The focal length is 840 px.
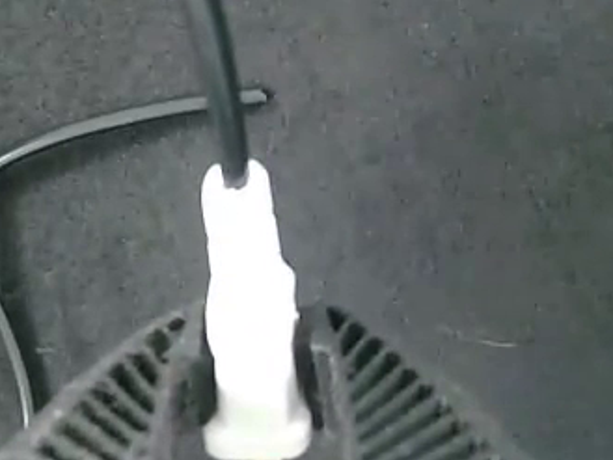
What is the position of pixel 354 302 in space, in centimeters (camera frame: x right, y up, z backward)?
(1.0, -1.6, -18.2)

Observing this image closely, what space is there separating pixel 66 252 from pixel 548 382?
4.27 inches

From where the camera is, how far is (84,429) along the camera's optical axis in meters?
0.10

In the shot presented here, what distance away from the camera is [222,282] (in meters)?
0.12

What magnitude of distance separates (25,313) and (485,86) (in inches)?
4.47

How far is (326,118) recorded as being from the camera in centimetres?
18.7

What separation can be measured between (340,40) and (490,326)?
71 mm

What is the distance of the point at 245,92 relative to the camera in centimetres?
18.9

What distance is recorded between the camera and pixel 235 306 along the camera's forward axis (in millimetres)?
120

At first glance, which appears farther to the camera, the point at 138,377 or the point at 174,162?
the point at 174,162

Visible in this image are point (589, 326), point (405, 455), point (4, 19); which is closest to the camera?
point (405, 455)

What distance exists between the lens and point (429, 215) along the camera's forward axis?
182 millimetres

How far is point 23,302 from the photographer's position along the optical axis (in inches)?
7.51

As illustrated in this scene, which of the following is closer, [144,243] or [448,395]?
[448,395]

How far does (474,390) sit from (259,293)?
7.5cm

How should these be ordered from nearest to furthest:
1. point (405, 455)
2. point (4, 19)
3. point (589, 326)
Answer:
point (405, 455) → point (589, 326) → point (4, 19)

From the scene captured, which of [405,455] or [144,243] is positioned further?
[144,243]

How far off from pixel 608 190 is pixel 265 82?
7.8cm

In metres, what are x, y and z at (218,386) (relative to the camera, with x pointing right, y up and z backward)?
(-0.013, -0.022, -0.121)

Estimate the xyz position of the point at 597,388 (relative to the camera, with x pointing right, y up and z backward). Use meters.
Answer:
(0.059, -0.032, -0.173)

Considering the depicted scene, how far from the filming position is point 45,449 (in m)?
0.10

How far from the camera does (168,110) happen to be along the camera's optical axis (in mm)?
192

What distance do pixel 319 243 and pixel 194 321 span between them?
0.212ft
